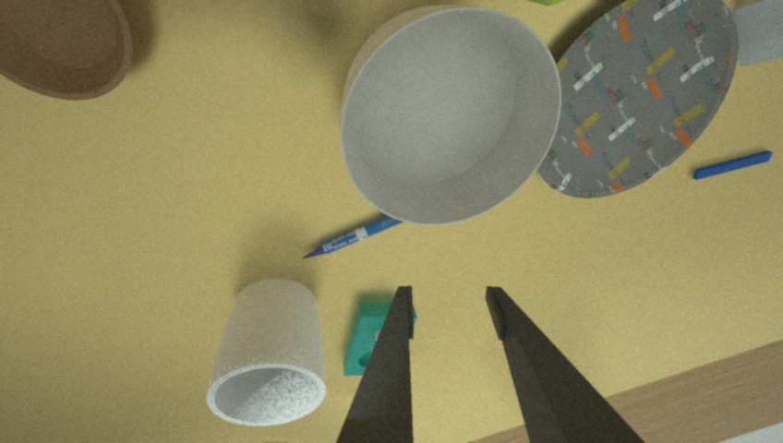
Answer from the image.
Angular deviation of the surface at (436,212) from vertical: 5 degrees
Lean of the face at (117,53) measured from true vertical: 31 degrees
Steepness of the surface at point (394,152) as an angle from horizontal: 0 degrees
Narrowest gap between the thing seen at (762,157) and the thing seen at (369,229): 220 mm
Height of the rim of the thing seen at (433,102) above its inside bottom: 41 mm
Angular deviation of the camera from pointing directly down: 38 degrees
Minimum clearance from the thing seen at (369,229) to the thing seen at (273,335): 27 mm
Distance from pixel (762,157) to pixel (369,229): 319 mm
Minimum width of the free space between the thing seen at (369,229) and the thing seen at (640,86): 77 mm
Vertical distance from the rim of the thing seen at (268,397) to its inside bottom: 76 mm
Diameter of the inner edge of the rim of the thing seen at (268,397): 66 mm
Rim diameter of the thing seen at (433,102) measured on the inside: 113 mm
